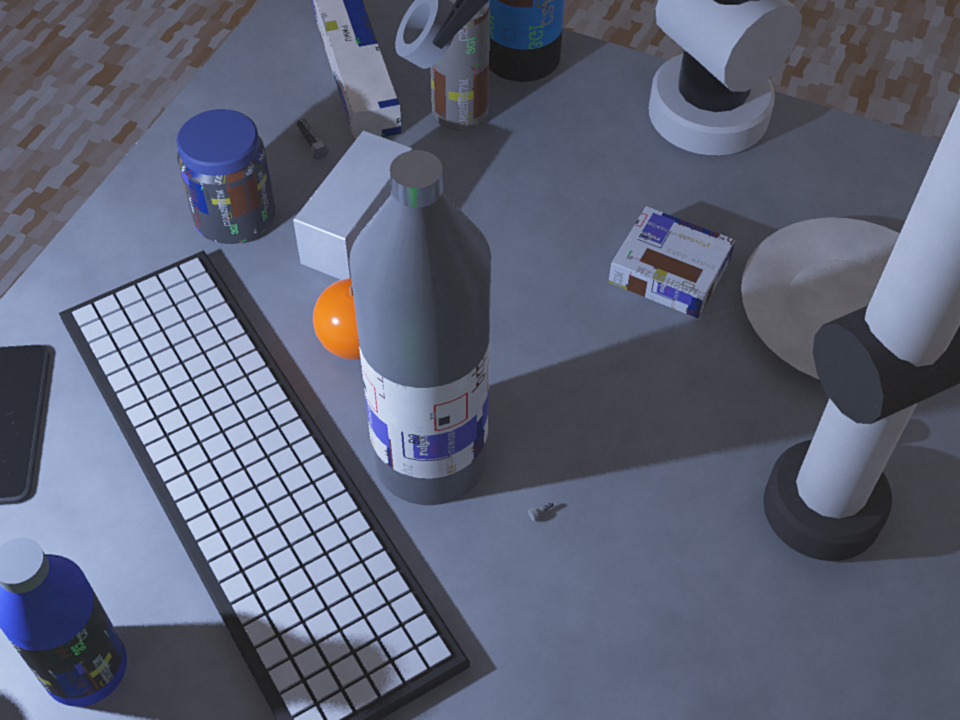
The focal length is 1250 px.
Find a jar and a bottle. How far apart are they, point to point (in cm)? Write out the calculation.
Jar: pixel (225, 176), depth ≈ 102.3 cm
Bottle: pixel (424, 336), depth ≈ 77.0 cm
Difference in the image plane ≈ 22.0 cm
Depth difference = 102.3 - 77.0 = 25.3 cm
Distance = √(difference in the image plane² + depth difference²) = √(22.0² + 25.3²) = 33.5 cm
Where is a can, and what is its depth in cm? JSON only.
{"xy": [463, 76], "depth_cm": 111.7}
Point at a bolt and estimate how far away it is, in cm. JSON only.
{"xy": [312, 140], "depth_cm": 114.9}
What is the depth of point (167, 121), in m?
1.179
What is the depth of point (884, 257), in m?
1.075
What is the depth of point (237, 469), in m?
0.939
